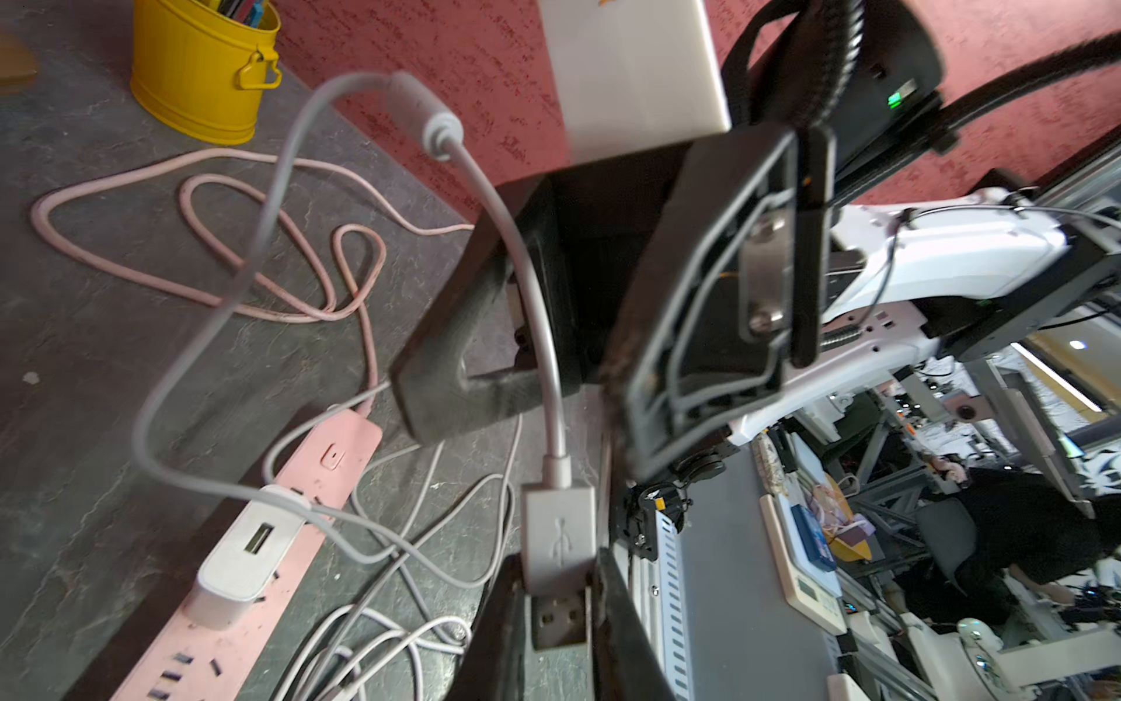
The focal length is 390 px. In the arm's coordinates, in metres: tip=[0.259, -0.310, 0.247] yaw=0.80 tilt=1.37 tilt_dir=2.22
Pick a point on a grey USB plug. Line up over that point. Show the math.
Grey USB plug: at (558, 527)
Where the gripper would land: (556, 570)
Gap right in the image ~ -0.008 m
Gap up in the image ~ 0.003 m
Image right, in the arm's axes = (cos(yaw), sin(yaw)) = (cos(0.80), sin(0.80)) = (0.697, 0.717)
Image up, in the arm's axes = (-sin(yaw), cos(yaw)) = (-0.717, 0.697)
Move = gap right * image right + gap up * image up = -0.008 * (0.697, 0.717) + 0.003 * (-0.717, 0.697) = (-0.008, -0.004) m
Target = tip + move = (0.259, -0.310) + (-0.008, -0.004) = (0.251, -0.314) m
Distance to move = sqrt((-0.008)**2 + (-0.004)**2) = 0.009 m
Lined up before the move (within 0.02 m)? 0.009 < 0.02, so yes
